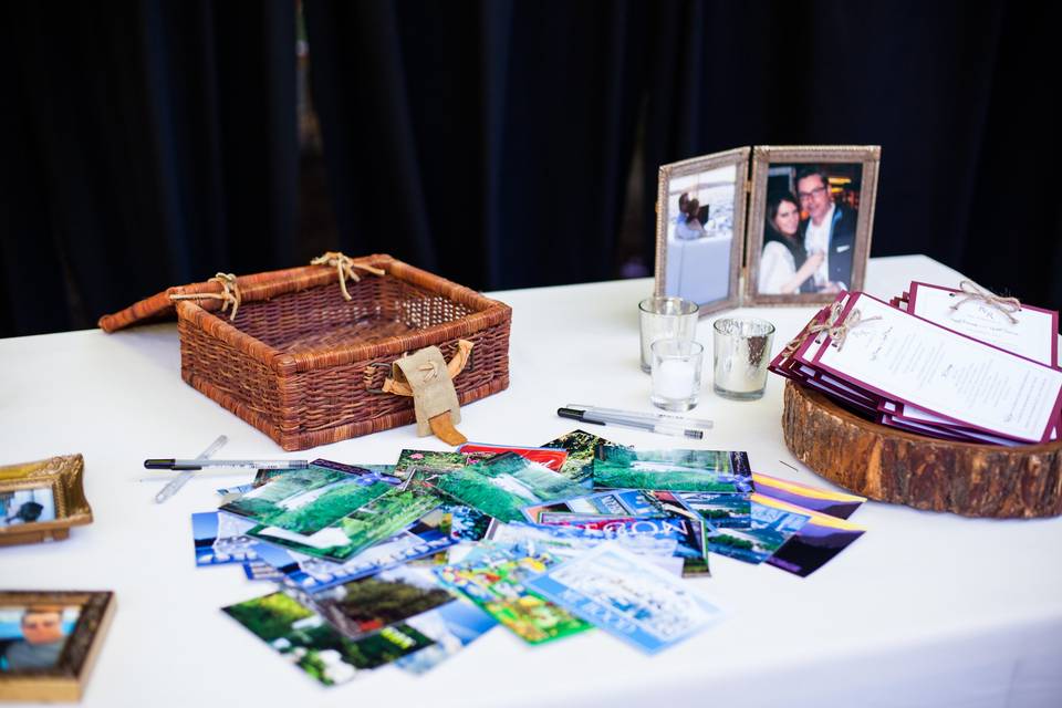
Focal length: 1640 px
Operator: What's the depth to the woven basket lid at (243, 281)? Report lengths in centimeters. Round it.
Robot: It's roughly 159 cm from the lens.
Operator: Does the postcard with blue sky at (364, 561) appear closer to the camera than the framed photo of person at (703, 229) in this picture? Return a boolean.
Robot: True
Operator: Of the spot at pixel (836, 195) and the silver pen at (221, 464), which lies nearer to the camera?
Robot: It looks like the silver pen at (221, 464) is nearer.
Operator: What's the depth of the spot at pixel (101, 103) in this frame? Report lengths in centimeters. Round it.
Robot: The spot at pixel (101, 103) sits about 219 cm away.
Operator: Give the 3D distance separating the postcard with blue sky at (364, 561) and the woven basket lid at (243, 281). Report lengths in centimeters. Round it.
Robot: My estimate is 44 cm.
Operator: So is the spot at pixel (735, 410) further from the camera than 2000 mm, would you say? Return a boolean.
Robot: False
